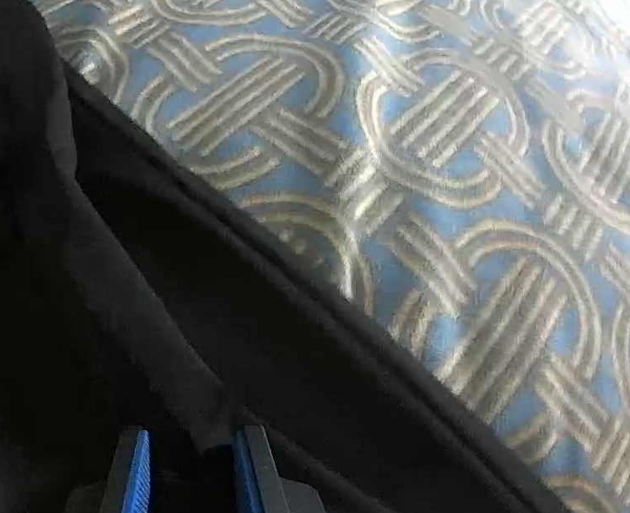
- quick check: the spot at [342, 153] or the spot at [88, 415] closer to cam?
1. the spot at [88, 415]
2. the spot at [342, 153]
- 1. the spot at [88, 415]
- Let me know the depth of the spot at [495, 192].
1. 3 inches
2. 31 inches
3. 7 inches
4. 15 inches
- 3. 7 inches
- Estimate the distance between the camera and the spot at [270, 303].
1. 3 inches
2. 6 inches
- 2. 6 inches
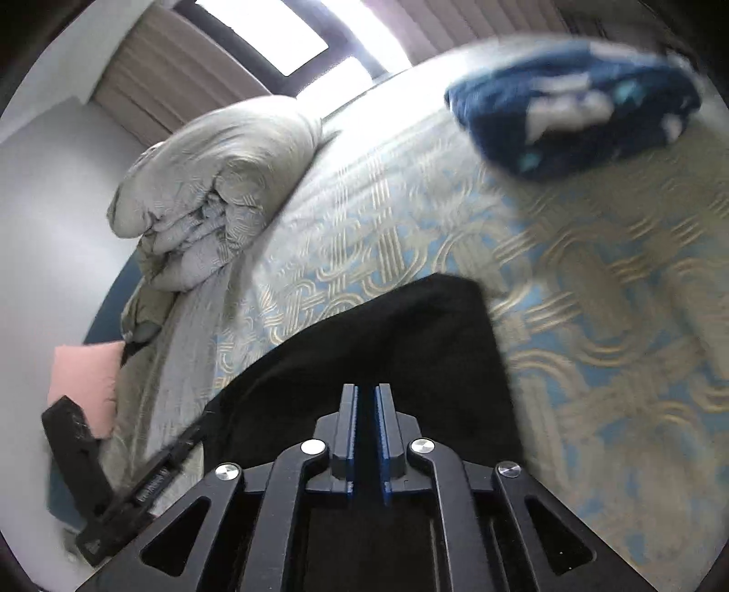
- quick check: the spot at [566, 312] or the spot at [433, 322] closer to cam?
1. the spot at [433, 322]
2. the spot at [566, 312]
- 2. the spot at [566, 312]
- Let me know the depth of the spot at [550, 423].
1. 4 inches
2. 3 inches
- 1. 4 inches
- Estimate the distance between the camera and the spot at [502, 245].
1. 4 inches
2. 3 inches
3. 11 inches
4. 7 inches
- 4. 7 inches
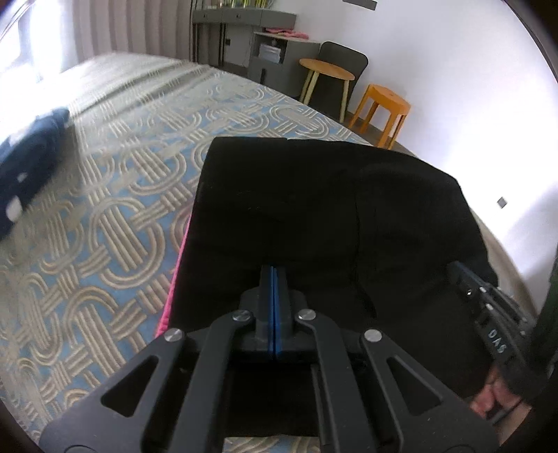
- quick check: the spot at [161, 226] or the spot at [353, 318] closer to cam?
1. the spot at [161, 226]
2. the spot at [353, 318]
- 2. the spot at [353, 318]
- Let me know the depth of the spot at [370, 132].
1. 121 inches
2. 28 inches
3. 58 inches
- 3. 58 inches
- Estimate the distance between the camera and the spot at [331, 265].
1. 8 inches
2. 6 inches
- 2. 6 inches
